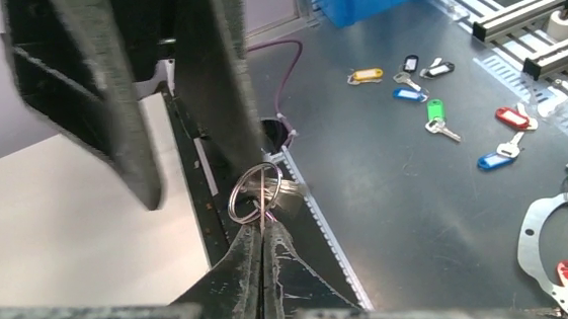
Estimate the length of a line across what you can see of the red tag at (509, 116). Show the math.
Physical span ≈ 4.4 cm
Endpoints: (498, 109), (525, 127)
Apparent span = sqrt((525 - 498)^2 + (127 - 109)^2) = 32 px
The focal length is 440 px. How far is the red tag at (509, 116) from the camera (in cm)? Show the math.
Depth = focal length * physical span / apparent span = 440 * 4.4 / 32 = 60.5 cm
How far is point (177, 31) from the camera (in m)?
0.186
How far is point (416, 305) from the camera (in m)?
0.469
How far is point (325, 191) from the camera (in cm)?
59.5
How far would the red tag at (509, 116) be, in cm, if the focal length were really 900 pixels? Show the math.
Depth = focal length * physical span / apparent span = 900 * 4.4 / 32 = 123.8 cm
